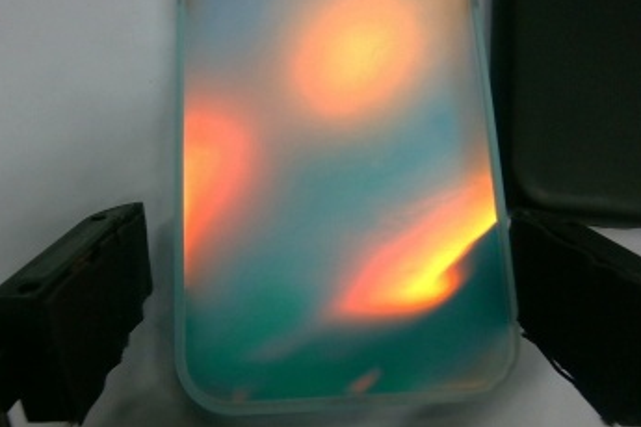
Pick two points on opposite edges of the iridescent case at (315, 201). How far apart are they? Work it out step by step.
Actual size ≈ 6.7 cm
Endpoints: (179, 201), (500, 201)
Apparent size = 500 - 179 = 321 px
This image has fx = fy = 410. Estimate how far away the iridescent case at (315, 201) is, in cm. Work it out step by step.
Distance = focal length * actual size / apparent size = 410 * 6.7 / 321 = 8.6 cm
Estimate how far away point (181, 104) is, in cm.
10.1
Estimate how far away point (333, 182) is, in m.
0.084
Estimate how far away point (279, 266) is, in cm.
8.1
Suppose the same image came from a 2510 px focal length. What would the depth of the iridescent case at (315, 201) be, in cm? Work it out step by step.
Distance = focal length * actual size / apparent size = 2510 * 6.7 / 321 = 52.4 cm
